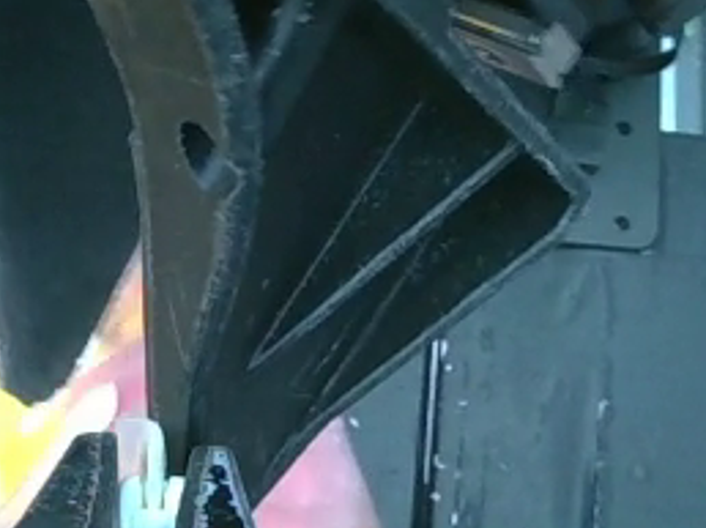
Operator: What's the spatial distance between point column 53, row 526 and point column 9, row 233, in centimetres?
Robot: around 7.1 cm
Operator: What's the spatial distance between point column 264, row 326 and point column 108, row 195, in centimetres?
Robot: around 4.9 cm
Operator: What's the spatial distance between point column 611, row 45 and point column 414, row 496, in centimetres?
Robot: around 18.3 cm
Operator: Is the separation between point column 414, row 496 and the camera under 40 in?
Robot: yep
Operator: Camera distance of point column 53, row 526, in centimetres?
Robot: around 10.7 cm
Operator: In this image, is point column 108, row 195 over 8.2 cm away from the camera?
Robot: yep
